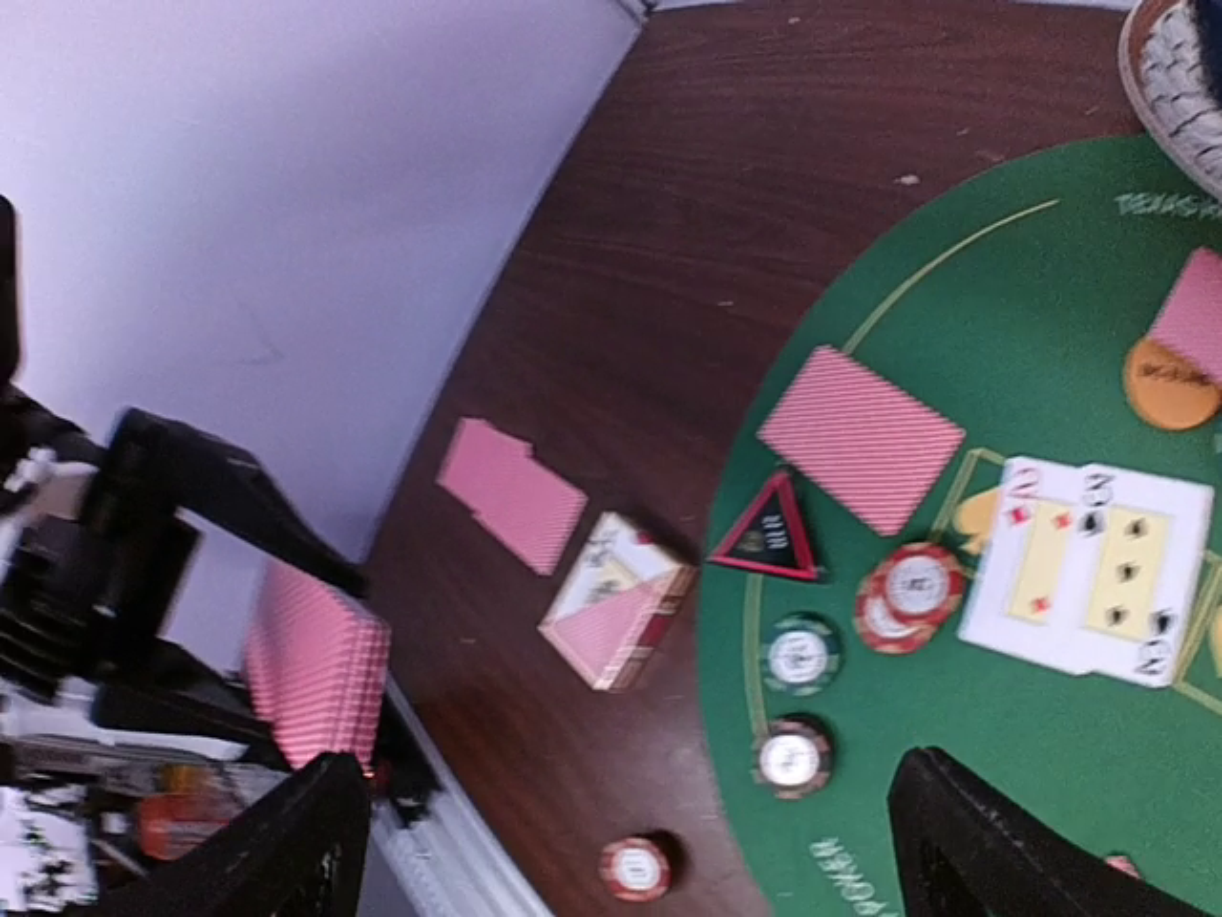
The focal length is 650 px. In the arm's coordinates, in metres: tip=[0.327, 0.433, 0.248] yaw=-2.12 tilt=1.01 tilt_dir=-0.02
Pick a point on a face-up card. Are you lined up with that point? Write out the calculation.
Face-up card: pixel (1138, 524)
Spot straight below the gripper: (942, 723)
Offset right in the picture ≈ 0.106 m
Offset up in the picture ≈ 0.071 m
Picture right, in the arm's axes = (cos(yaw), sin(yaw)) = (cos(-2.12), sin(-2.12)) = (-0.522, -0.853)
Picture up, in the arm's axes = (-sin(yaw), cos(yaw)) = (0.853, -0.522)
Move = offset right * picture right + offset up * picture up = 0.106 * (-0.522, -0.853) + 0.071 * (0.853, -0.522) = (0.005, -0.127) m
Target = tip + move = (0.327, 0.433) + (0.005, -0.127) = (0.332, 0.306) m
Length of the move = sqrt(0.005^2 + (-0.127)^2) = 0.127 m
Lined up (within 0.02 m)? 0.127 >= 0.02, so no
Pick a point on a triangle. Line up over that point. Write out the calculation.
Triangle: pixel (766, 543)
Spot straight below the gripper: (942, 723)
Offset right in the picture ≈ -0.080 m
Offset up in the picture ≈ 0.101 m
Picture right, in the arm's axes = (cos(yaw), sin(yaw)) = (cos(-2.12), sin(-2.12)) = (-0.522, -0.853)
Picture up, in the arm's axes = (-sin(yaw), cos(yaw)) = (0.853, -0.522)
Move = offset right * picture right + offset up * picture up = -0.080 * (-0.522, -0.853) + 0.101 * (0.853, -0.522) = (0.128, 0.016) m
Target = tip + move = (0.327, 0.433) + (0.128, 0.016) = (0.455, 0.449) m
Length of the move = sqrt(0.128^2 + 0.016^2) = 0.129 m
Lined up before the move (within 0.02 m)? 0.129 >= 0.02, so no
